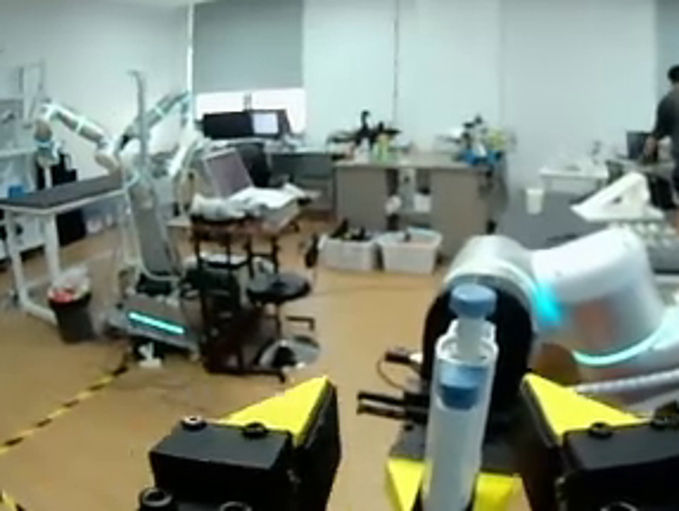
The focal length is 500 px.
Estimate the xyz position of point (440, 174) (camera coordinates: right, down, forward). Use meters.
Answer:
(0.706, -0.564, 3.460)

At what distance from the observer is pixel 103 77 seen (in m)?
4.74

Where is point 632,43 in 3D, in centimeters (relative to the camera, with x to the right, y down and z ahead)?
(278.3, -200.4, 393.8)

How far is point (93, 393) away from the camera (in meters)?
2.11

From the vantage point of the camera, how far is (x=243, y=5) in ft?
17.49

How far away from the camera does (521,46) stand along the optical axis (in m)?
4.33

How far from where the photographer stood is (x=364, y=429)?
1.89 metres

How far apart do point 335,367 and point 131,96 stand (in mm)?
4266

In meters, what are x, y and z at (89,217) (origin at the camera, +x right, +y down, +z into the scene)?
(-2.620, -0.315, 4.785)

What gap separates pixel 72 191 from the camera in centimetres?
296.7

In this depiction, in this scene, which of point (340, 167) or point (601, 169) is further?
point (340, 167)

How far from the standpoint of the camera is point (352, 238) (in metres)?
3.65

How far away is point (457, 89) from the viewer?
4.56 m

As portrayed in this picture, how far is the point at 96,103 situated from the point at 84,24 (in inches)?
32.83

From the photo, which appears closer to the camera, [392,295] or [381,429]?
[381,429]

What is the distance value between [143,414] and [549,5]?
470.1 centimetres

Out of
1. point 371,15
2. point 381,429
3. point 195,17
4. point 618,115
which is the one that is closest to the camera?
point 381,429

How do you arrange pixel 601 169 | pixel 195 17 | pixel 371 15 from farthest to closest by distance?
pixel 195 17 → pixel 371 15 → pixel 601 169

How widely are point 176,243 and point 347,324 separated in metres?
1.11

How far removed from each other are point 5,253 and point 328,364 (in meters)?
3.20

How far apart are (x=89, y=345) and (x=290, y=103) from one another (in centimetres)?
366.5

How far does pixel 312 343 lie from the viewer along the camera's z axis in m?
2.61

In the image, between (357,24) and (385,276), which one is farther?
(357,24)
